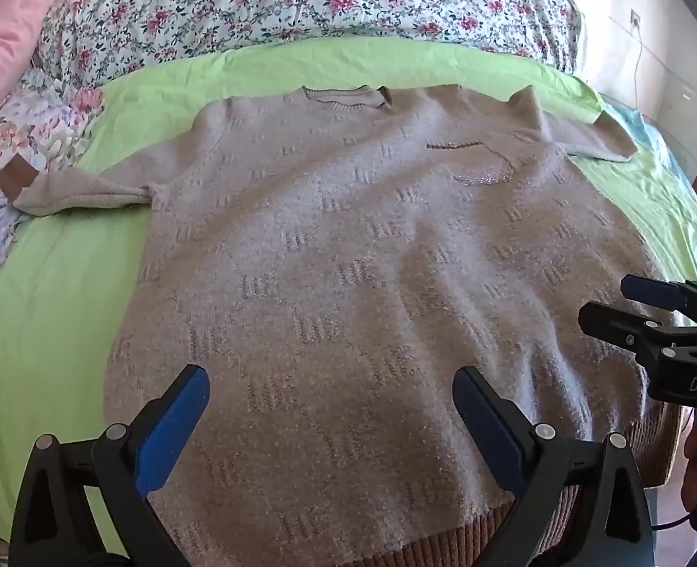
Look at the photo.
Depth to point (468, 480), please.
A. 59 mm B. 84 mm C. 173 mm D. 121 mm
D
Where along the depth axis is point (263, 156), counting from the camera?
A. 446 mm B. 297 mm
B
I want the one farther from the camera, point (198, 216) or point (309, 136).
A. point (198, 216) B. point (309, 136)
B
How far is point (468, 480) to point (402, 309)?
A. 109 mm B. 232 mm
A
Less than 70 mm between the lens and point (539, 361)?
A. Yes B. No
B
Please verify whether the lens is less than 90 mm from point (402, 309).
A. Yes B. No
B
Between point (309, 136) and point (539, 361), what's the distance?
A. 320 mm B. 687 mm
A
